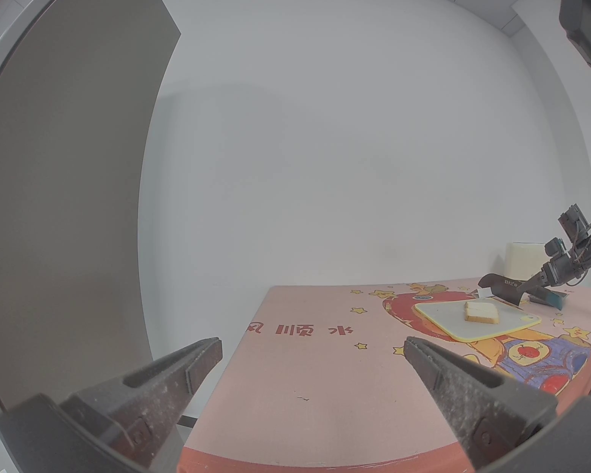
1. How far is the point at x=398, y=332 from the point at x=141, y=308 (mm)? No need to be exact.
643 mm.
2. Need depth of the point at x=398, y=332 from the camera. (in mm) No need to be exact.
300 mm.
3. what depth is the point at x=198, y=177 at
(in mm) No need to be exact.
671 mm.
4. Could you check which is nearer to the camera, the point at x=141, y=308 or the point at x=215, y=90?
The point at x=141, y=308.
